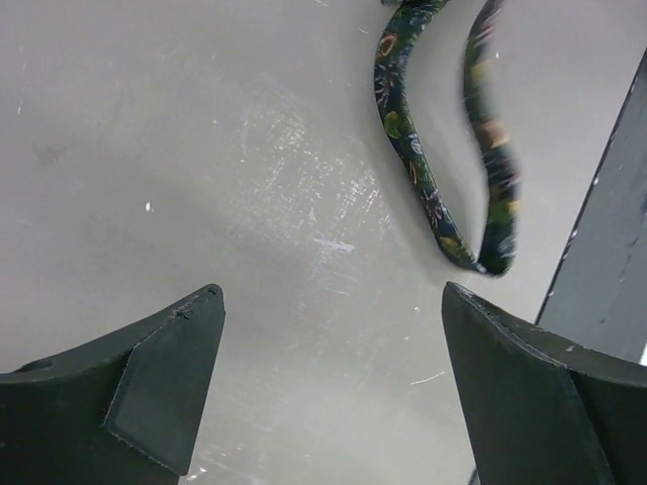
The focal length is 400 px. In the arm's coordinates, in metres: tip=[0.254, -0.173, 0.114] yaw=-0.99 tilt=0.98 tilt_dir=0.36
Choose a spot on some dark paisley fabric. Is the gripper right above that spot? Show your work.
Dark paisley fabric: pixel (414, 14)
Spot straight below the gripper: (282, 286)
Gap right in the picture ≈ 0.087 m
Gap up in the picture ≈ 0.184 m
Picture right, in the arm's axes = (cos(yaw), sin(yaw)) = (cos(-0.99), sin(-0.99)) = (0.549, -0.836)
Picture up, in the arm's axes = (-sin(yaw), cos(yaw)) = (0.836, 0.549)
Move = gap right * picture right + gap up * picture up = 0.087 * (0.549, -0.836) + 0.184 * (0.836, 0.549) = (0.202, 0.028) m
New position = tip + move = (0.254, -0.173) + (0.202, 0.028) = (0.456, -0.145) m
Distance to move = sqrt(0.202^2 + 0.028^2) = 0.204 m
Lined up (within 0.02 m)? 0.204 >= 0.02, so no
